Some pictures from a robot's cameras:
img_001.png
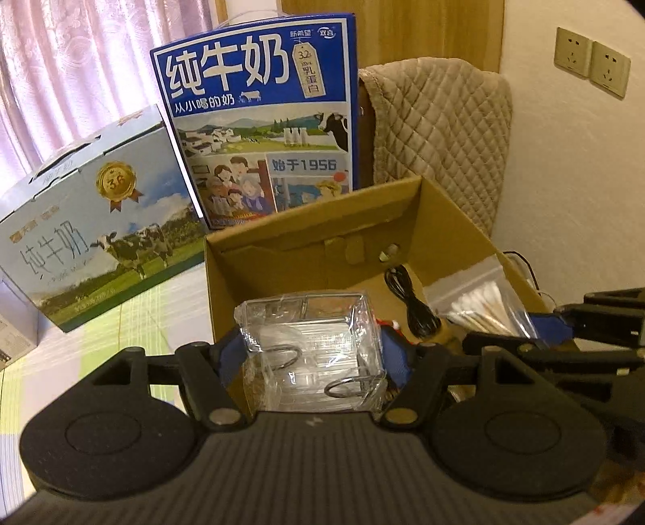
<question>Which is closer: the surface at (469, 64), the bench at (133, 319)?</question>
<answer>the bench at (133, 319)</answer>
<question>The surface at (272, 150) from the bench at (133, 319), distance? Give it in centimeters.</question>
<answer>27.8 cm</answer>
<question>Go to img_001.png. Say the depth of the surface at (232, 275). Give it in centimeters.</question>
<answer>27.3 cm</answer>
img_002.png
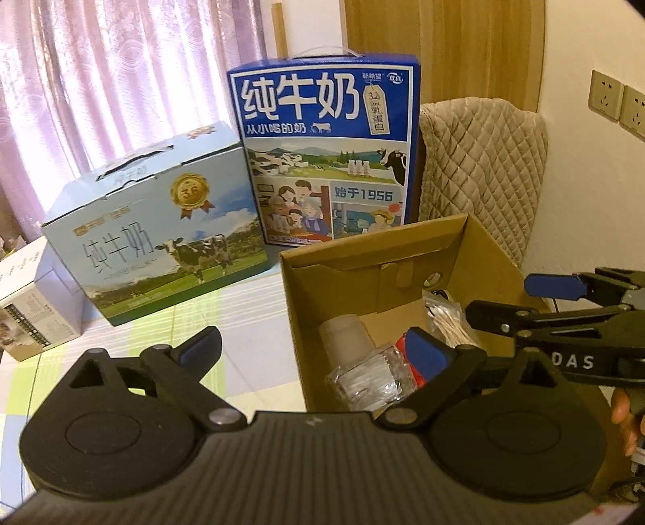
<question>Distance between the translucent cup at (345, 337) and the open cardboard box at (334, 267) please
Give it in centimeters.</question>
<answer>8.2 cm</answer>
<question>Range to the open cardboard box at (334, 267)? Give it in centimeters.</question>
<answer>30.2 cm</answer>
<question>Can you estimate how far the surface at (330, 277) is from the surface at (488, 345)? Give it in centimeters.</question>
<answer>20.3 cm</answer>
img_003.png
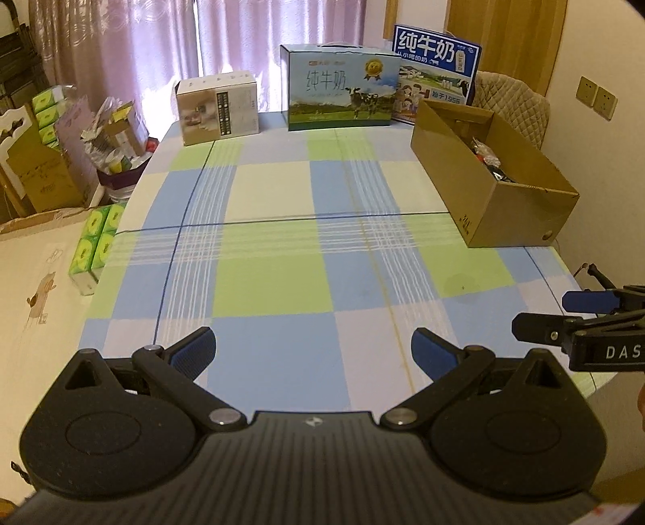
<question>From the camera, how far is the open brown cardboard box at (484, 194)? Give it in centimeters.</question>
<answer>38.0 cm</answer>
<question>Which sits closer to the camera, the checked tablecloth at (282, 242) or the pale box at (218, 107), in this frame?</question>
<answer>the checked tablecloth</answer>
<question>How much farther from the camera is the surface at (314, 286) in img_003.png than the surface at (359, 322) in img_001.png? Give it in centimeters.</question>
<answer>23.1 cm</answer>
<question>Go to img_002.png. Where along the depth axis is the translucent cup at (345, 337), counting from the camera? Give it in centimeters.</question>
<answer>32.2 cm</answer>
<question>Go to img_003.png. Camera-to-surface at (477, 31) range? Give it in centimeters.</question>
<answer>59.7 cm</answer>
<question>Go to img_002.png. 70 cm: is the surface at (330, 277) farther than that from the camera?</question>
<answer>no</answer>
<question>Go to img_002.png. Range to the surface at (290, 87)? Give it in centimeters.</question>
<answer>30.4 cm</answer>
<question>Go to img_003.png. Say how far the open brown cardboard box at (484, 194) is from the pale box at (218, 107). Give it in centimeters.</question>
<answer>55.6 cm</answer>
